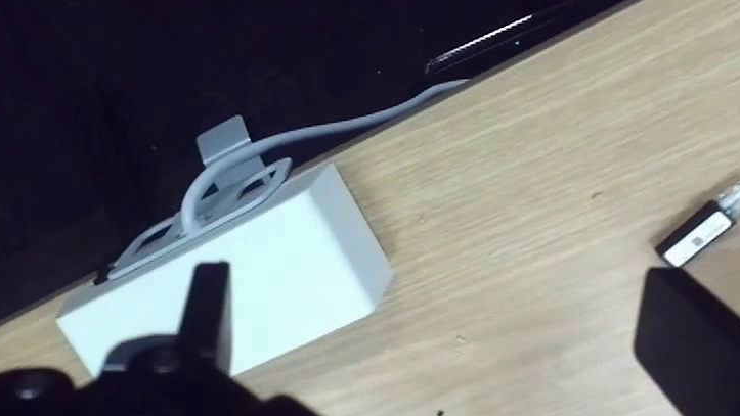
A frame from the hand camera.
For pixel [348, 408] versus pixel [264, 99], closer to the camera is pixel [348, 408].
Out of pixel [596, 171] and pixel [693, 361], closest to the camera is pixel [693, 361].
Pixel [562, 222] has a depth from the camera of 43.1 cm.
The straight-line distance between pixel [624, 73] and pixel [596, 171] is 5.4 cm.
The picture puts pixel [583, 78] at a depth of 41.1 cm.
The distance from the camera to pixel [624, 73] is 40.9 cm.
